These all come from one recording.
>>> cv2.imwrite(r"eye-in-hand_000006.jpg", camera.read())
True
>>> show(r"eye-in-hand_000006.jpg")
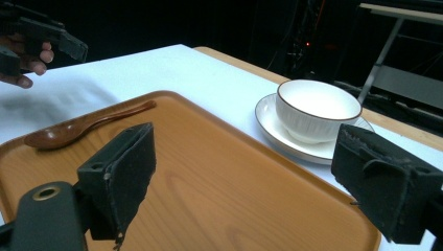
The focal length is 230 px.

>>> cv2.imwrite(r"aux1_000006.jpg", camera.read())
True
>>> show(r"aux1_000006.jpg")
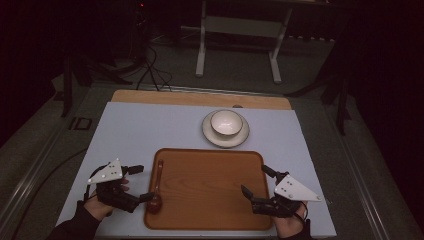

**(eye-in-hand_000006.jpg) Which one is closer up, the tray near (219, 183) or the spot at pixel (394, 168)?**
spot at pixel (394, 168)

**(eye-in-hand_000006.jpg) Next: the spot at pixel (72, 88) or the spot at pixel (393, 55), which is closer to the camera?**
spot at pixel (72, 88)

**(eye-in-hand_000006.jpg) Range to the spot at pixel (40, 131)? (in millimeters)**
298

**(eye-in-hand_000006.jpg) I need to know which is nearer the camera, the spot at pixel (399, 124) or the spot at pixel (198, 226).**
spot at pixel (198, 226)

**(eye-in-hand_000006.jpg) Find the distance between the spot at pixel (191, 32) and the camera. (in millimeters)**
1201

